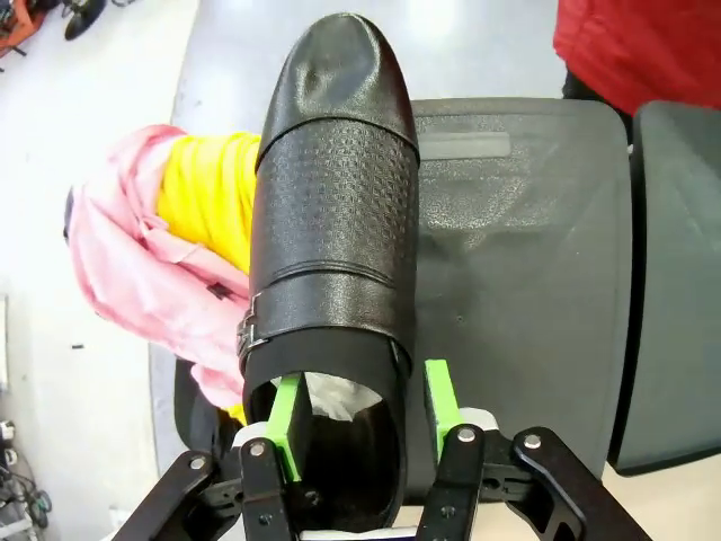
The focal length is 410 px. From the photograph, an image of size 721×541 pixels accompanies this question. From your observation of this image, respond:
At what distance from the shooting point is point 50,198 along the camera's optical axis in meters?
1.589

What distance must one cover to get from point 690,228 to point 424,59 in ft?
4.522

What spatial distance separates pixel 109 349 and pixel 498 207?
1.681 meters

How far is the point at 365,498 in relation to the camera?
0.174 meters

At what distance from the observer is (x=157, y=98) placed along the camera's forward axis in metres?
1.509

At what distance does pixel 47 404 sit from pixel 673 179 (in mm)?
2263

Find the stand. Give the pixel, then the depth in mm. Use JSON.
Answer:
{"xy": [518, 248], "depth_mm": 218}

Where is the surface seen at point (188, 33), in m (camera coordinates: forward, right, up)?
(1.534, -0.803, 1.129)

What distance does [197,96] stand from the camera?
1490 millimetres

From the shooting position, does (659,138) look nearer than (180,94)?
Yes

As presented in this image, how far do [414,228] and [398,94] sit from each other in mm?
68

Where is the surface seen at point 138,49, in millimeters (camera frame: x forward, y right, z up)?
(1577, -1107, 1127)

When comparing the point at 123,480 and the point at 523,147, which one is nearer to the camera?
the point at 523,147

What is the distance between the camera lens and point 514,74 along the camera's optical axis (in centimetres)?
126.5

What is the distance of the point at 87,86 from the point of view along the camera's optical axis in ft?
5.306

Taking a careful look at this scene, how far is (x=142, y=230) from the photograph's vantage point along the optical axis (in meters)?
0.553

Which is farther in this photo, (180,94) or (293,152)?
(180,94)

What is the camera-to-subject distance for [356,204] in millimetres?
165
